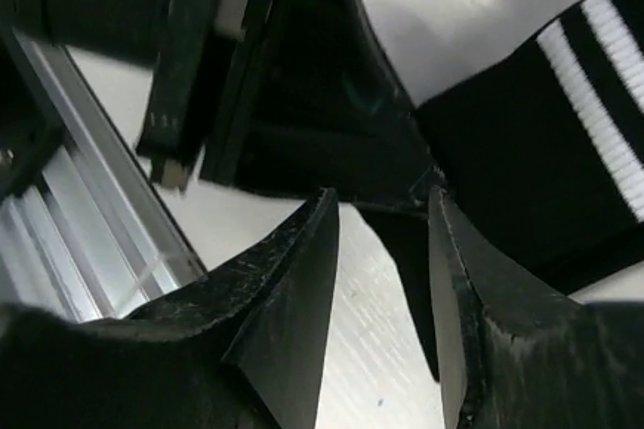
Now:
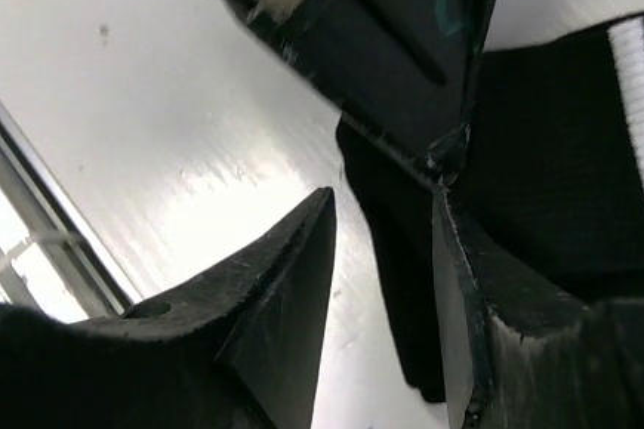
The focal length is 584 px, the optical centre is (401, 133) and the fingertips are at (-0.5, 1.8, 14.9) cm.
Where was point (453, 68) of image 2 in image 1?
[394, 131]
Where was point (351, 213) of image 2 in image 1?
[368, 240]
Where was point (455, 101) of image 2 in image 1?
[410, 152]
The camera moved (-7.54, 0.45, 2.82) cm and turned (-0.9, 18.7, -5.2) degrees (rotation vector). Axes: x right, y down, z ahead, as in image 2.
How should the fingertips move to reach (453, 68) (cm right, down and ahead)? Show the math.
In image 1: (394, 131)
Lens distortion: small
Corrected for the turn = (394, 131) rotated by (0.9, -18.7, 5.2) degrees = (196, 112)
Shift in x = 196 − 453 = -257 px
Pixels from centre = 196 − 401 = -205 px
Depth = (focal length × move right − pixels from centre × move ahead) / shift = (584 × (-7.54) − (-205) × 2.82) / (-257) = (-4403.36 − (-578.1)) / (-257) = -3825.26 / (-257) = 14.9 cm
Right of the camera = (x − centre x) × depth / focal length = (453 − 401) × 14.9 / 584 = 1.3 cm
Down from the camera = (y − centre y) × depth / focal length = (68 − 133) × 14.9 / 584 = -1.7 cm
Offset = (right, down, depth) − fingertips = (1.3, -1.7, 14.9) − (-0.5, 1.8, 14.9) = (1.8, -3.5, 0.0) cm
Between the fingers? no
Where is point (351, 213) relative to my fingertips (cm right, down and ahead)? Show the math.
In image 1: (368, 240)
Lens distortion: small
Corrected for the turn = (368, 240) rotated by (0.9, -18.7, 5.2) degrees = (156, 226)
Shift in x = 156 − 351 = -195 px
Pixels from centre = 156 − 401 = -245 px
Depth = (focal length × move right − pixels from centre × move ahead) / shift = (584 × (-7.54) − (-245) × 2.82) / (-195) = (-4403.36 − (-690.9)) / (-195) = -3712.46 / (-195) = 19.0 cm
Right of the camera = (x − centre x) × depth / focal length = (351 − 401) × 19.0 / 584 = -1.6 cm
Down from the camera = (y − centre y) × depth / focal length = (213 − 133) × 19.0 / 584 = 2.6 cm
Offset = (right, down, depth) − fingertips = (-1.6, 2.6, 19.0) − (-0.5, 1.8, 14.9) = (-1.1, 0.8, 4.1) cm
Between the fingers? no
